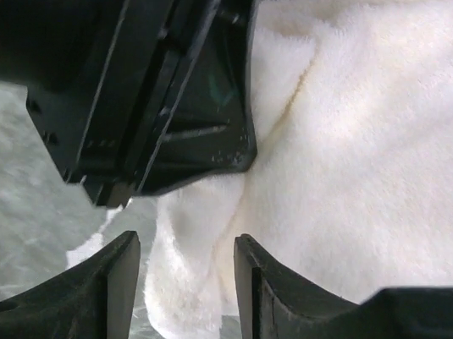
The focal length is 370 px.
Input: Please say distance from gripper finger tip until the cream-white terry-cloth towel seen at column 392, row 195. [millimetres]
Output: 94 millimetres
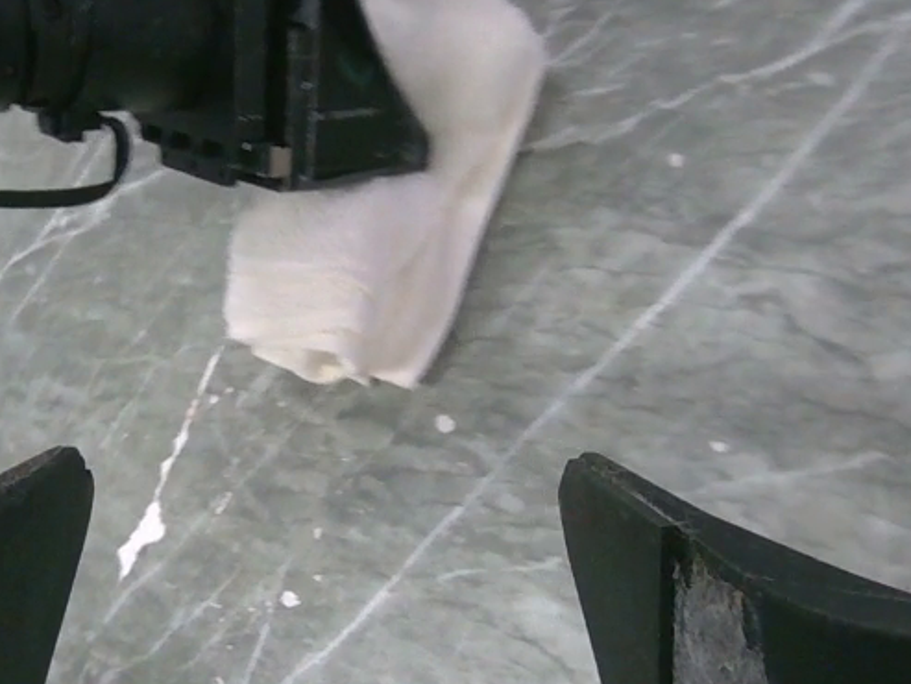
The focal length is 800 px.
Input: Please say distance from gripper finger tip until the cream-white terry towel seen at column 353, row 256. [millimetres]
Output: 161 millimetres
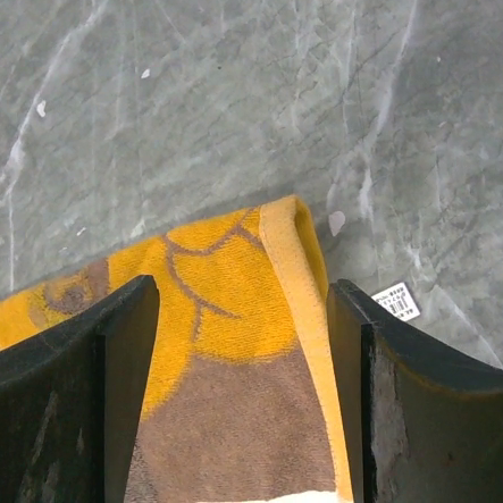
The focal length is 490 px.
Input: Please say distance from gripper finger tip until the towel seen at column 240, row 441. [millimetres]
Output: 118 millimetres
